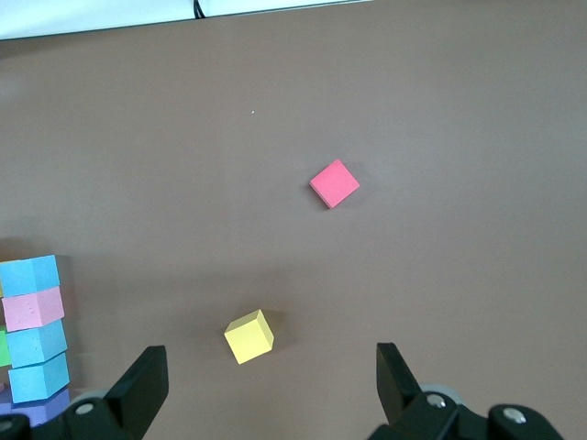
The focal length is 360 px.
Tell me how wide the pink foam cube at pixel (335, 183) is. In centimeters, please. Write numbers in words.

six centimetres

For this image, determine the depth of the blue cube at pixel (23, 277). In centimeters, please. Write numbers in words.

sixty-one centimetres

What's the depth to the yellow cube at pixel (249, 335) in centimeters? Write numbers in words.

sixty centimetres

